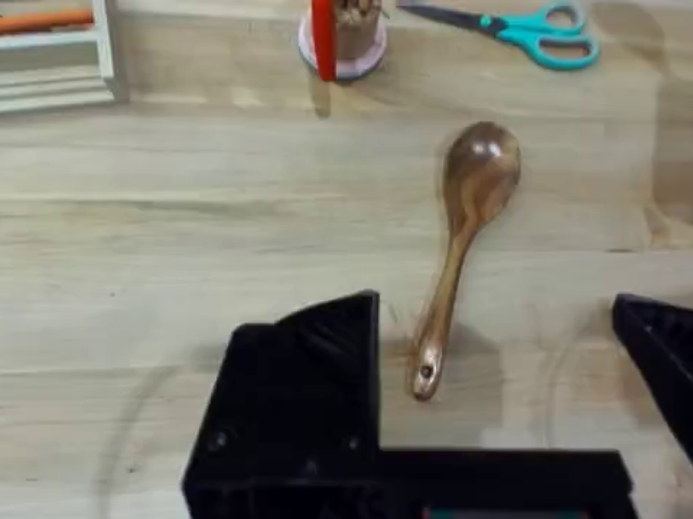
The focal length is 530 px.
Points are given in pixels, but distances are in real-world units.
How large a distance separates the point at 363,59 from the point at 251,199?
0.167 meters

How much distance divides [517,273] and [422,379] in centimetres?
13.4

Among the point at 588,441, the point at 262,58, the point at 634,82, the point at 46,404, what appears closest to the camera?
the point at 46,404

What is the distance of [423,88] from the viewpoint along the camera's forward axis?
0.504m

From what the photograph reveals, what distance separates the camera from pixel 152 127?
1.536ft

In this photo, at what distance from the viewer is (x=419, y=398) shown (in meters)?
0.423

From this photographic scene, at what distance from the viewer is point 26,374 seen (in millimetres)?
411

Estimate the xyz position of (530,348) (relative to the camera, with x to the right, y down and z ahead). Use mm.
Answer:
(161, 78, 450)

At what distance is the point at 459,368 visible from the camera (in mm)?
441

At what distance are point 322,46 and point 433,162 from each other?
152mm

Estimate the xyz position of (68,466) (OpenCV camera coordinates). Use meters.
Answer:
(-0.203, 0.152, 0.398)

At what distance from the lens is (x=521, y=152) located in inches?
19.55

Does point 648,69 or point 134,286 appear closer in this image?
point 134,286

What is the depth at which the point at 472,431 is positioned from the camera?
1.405 feet

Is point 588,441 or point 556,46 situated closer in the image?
point 588,441

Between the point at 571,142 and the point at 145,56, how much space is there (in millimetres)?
406

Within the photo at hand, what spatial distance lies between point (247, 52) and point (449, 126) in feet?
0.655

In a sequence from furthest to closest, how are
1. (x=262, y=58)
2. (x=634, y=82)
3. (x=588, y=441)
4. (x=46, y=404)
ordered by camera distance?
(x=634, y=82) → (x=262, y=58) → (x=588, y=441) → (x=46, y=404)

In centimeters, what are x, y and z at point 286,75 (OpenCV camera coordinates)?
(-5.5, -17.0, 49.3)

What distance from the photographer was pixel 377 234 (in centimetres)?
46.2

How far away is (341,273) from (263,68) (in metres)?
0.206

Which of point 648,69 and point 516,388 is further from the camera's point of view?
point 648,69

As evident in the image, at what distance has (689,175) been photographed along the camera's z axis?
510mm
